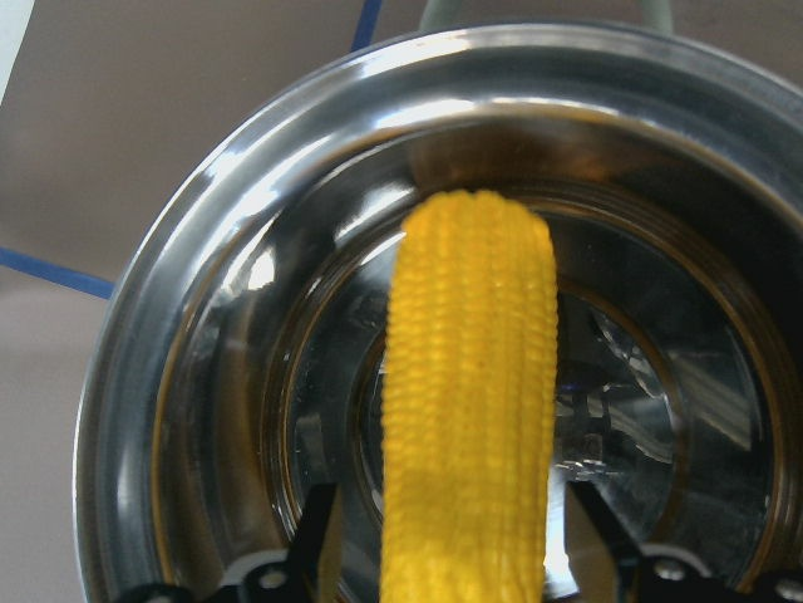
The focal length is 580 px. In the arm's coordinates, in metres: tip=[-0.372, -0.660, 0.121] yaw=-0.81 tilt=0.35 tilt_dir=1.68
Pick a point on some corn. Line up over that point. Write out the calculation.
Corn: pixel (472, 319)
Where the gripper would land: (460, 499)
Gap right in the picture ≈ 0.004 m
Gap up in the picture ≈ 0.054 m
Picture right, in the arm's axes = (cos(yaw), sin(yaw)) = (cos(-0.81), sin(-0.81)) = (0.689, -0.724)
Picture up, in the arm's axes = (-sin(yaw), cos(yaw)) = (0.724, 0.689)
Move = gap right × picture right + gap up × picture up = 0.004 × (0.689, -0.724) + 0.054 × (0.724, 0.689) = (0.042, 0.034) m
New position = tip + move = (-0.372, -0.660) + (0.042, 0.034) = (-0.330, -0.626) m
Distance to move = √(0.042² + 0.034²) = 0.054 m
Lined up before the move (within 0.02 m)? 0.054 ≥ 0.02, so no
